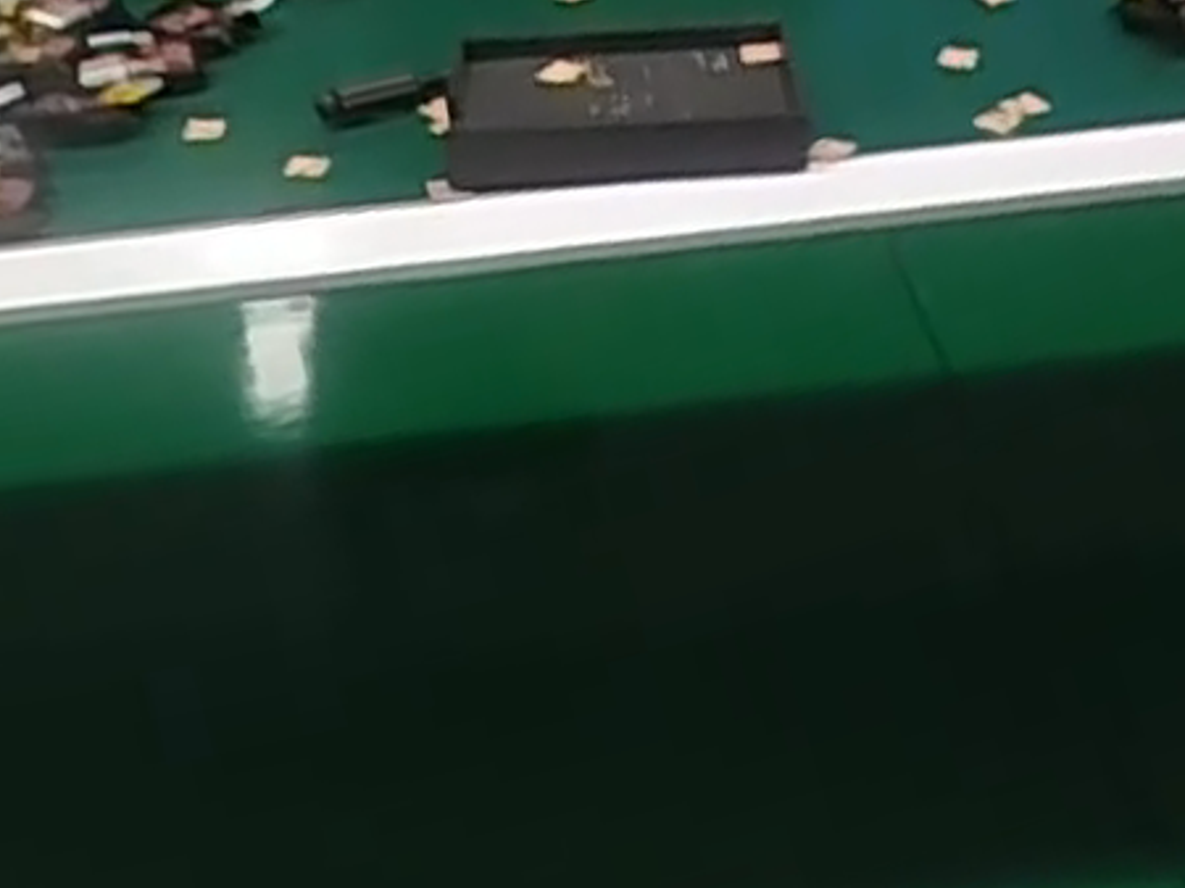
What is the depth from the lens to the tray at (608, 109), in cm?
68.4
